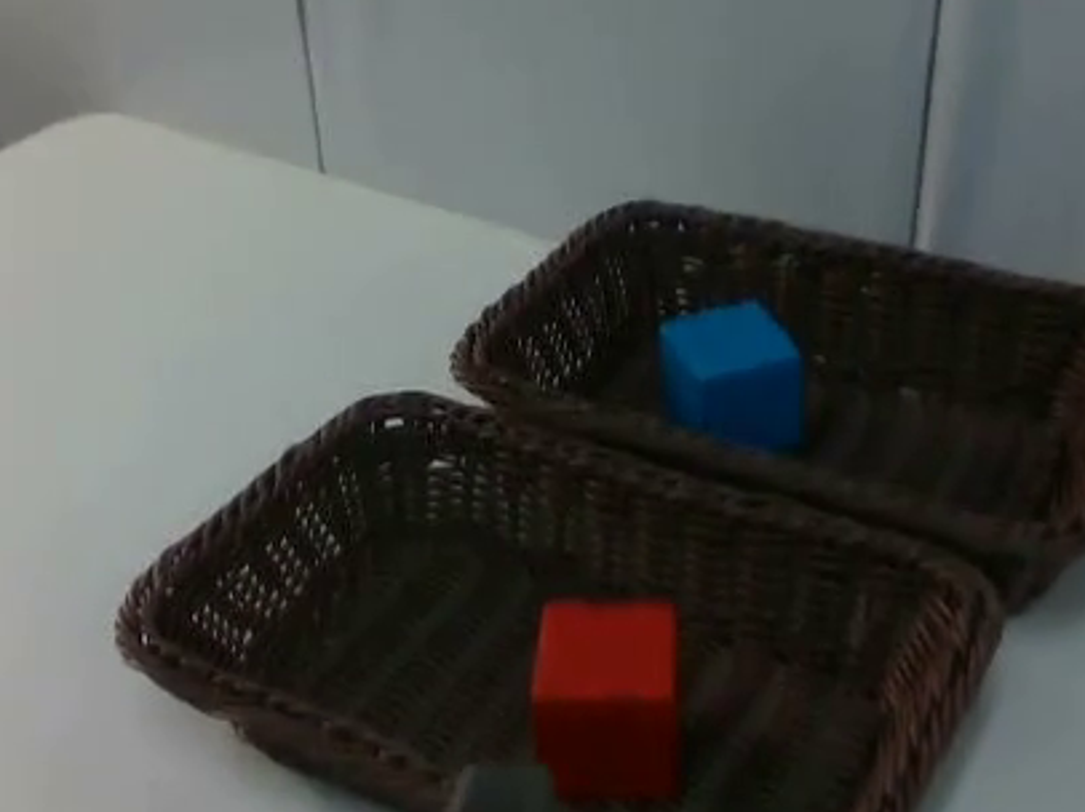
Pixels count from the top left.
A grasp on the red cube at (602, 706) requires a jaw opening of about 4.8 centimetres.
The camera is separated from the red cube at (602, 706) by 55.3 centimetres.
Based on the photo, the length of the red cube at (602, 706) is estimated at 6.8 centimetres.
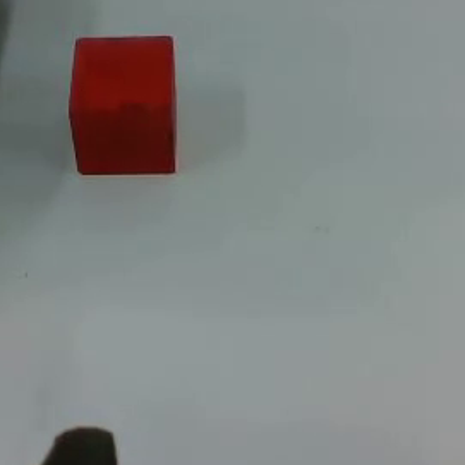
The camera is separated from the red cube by 49.4 centimetres.
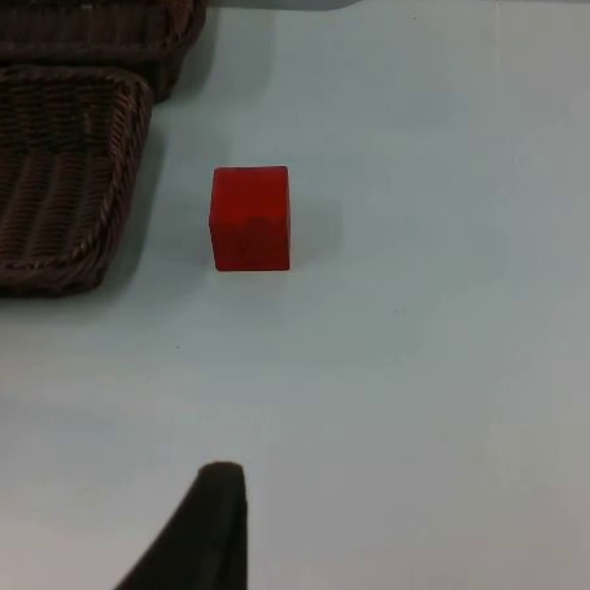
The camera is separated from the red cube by 49.3 centimetres.
